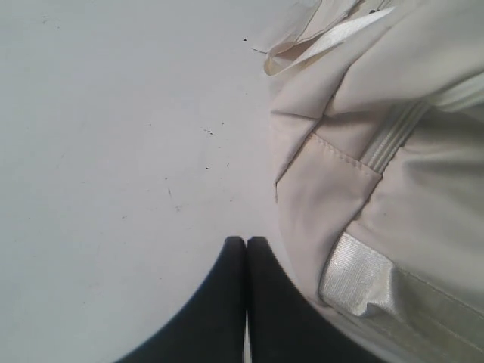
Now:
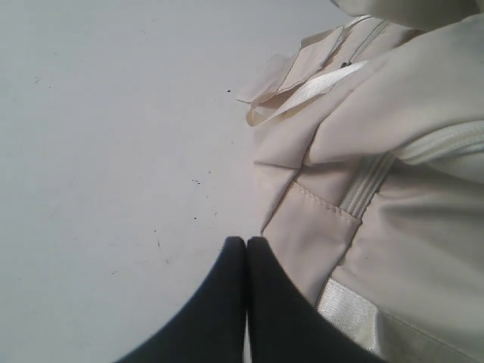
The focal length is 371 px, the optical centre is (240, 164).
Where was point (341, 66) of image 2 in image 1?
[369, 12]
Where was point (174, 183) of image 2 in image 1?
[186, 132]
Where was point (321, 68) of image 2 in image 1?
[346, 16]
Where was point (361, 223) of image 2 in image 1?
[381, 178]
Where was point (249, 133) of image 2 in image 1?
[264, 84]
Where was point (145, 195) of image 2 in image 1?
[156, 143]
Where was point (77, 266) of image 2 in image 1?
[87, 209]
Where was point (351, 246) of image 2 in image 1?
[369, 201]
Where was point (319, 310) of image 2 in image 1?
[331, 264]
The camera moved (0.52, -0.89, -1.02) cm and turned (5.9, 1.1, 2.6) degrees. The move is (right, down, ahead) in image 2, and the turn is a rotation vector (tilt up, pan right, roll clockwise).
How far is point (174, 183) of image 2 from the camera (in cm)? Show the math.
In image 1: (186, 132)
Lens distortion: small
With the camera's turn undone = (186, 132) rotated by (-5.9, -1.1, -2.6) degrees = (178, 173)
Parallax in y = 173 - 183 = -10 px
Pixels from centre = 173 - 164 = 9 px
Depth = (focal length * move down - pixels from centre * move ahead) / parallax = (371 * (-0.89) - 9 * (-1.02)) / (-10) = (-330.19 - (-9.18)) / (-10) = -321.01 / (-10) = 32.1 cm
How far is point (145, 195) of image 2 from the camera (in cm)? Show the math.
In image 1: (156, 143)
Lens distortion: small
With the camera's turn undone = (156, 143) rotated by (-5.9, -1.1, -2.6) degrees = (148, 185)
Parallax in y = 185 - 195 = -10 px
Pixels from centre = 185 - 164 = 21 px
Depth = (focal length * move down - pixels from centre * move ahead) / parallax = (371 * (-0.89) - 21 * (-1.02)) / (-10) = (-330.19 - (-21.42)) / (-10) = -308.77 / (-10) = 30.9 cm
